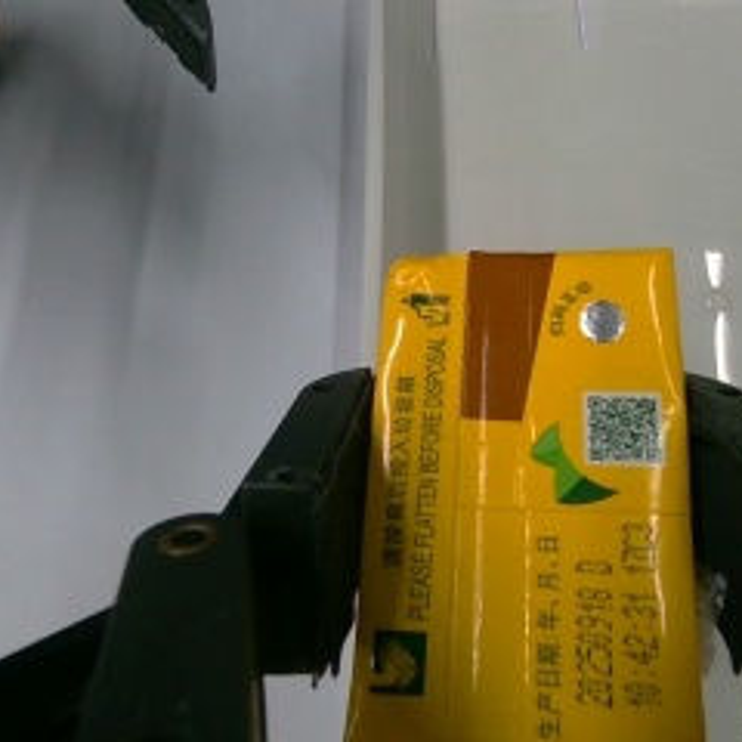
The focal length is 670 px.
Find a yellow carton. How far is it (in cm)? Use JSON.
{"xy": [527, 626], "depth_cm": 6.8}
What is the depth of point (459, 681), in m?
0.067
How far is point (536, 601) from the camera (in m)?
0.069
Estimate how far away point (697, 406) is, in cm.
8.3
